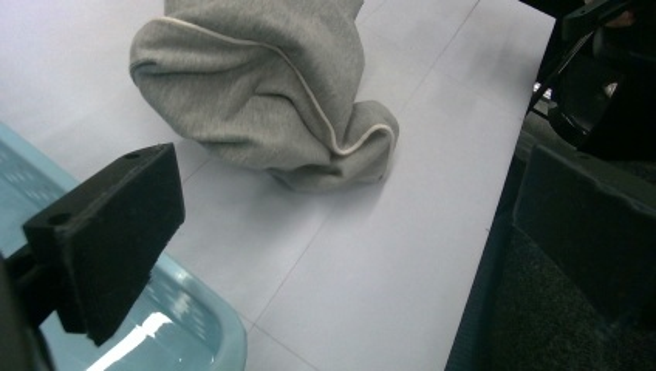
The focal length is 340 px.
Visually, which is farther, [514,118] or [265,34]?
[514,118]

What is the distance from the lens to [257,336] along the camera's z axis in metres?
0.184

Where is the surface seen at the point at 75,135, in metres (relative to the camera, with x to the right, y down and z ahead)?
(-0.171, -0.034, 0.224)

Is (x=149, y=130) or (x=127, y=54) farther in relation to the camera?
(x=127, y=54)

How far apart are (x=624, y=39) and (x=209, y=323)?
0.433m

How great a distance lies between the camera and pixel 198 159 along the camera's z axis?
0.770ft

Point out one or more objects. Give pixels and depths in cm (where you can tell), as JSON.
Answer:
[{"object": "basket", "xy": [192, 331]}, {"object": "garment", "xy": [265, 85], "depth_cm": 18.5}]

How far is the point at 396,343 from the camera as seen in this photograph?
19.9 centimetres

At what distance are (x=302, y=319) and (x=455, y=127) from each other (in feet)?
0.733

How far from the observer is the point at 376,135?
0.709 ft

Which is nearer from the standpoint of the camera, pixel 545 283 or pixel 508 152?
pixel 545 283

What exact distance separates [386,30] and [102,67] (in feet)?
0.910

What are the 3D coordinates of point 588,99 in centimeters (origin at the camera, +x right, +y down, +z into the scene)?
(65.5, -21.7, 83.7)

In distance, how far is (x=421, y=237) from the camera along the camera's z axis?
0.243 m

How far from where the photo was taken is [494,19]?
0.442 meters

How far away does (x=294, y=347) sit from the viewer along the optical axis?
186 millimetres

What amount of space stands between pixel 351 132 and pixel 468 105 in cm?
18.0

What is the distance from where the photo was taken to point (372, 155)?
21.7cm
